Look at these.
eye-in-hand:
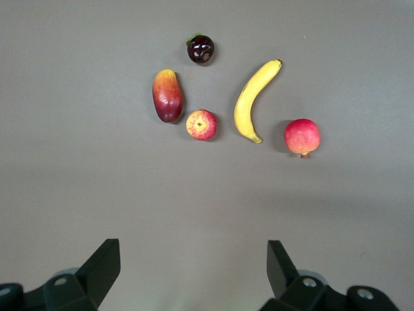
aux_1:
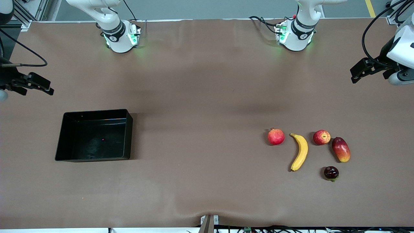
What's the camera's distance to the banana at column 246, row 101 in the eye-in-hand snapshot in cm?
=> It's 56cm away.
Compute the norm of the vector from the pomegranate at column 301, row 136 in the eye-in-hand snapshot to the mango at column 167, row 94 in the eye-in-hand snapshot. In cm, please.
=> Straight line: 31cm.
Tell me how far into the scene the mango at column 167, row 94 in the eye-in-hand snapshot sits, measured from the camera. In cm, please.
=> Depth: 57cm.
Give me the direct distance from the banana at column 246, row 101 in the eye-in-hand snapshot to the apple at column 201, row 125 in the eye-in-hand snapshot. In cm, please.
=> About 11cm.
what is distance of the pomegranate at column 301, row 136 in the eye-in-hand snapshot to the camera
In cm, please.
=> It's roughly 53cm from the lens.
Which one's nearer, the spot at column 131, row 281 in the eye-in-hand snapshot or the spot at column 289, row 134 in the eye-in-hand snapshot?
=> The spot at column 289, row 134 in the eye-in-hand snapshot is closest.
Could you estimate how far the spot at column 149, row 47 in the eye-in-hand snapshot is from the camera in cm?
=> I'd estimate 61cm.
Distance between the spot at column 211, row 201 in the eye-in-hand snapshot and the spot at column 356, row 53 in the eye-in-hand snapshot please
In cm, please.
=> Around 48cm, point to point.
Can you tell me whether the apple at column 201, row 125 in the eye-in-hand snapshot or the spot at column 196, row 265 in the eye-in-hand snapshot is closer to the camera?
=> the apple at column 201, row 125 in the eye-in-hand snapshot
